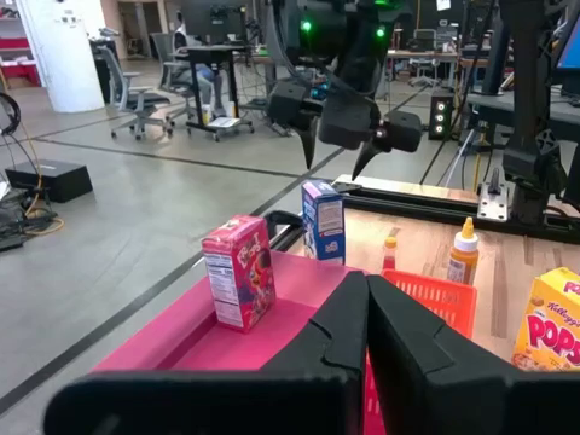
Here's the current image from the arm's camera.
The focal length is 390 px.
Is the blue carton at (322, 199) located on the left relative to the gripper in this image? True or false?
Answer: true
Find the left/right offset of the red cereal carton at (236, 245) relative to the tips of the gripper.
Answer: 11cm to the left
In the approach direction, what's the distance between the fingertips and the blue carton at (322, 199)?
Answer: ~41cm
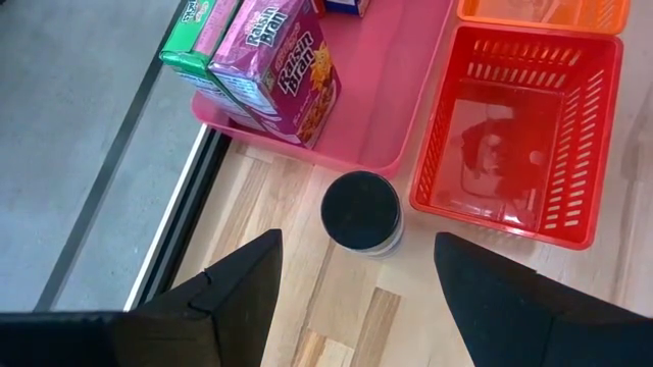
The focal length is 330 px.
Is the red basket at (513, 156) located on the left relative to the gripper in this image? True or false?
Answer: false
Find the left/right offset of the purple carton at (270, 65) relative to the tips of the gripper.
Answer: 5cm to the left
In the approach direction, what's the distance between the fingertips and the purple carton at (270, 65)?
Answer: ~13cm
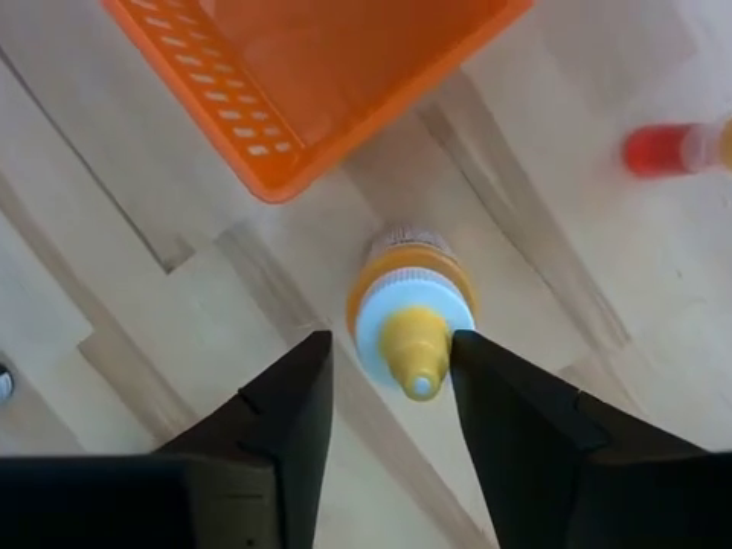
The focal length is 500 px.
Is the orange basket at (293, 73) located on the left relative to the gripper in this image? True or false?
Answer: true
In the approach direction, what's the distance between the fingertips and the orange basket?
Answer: ~11cm
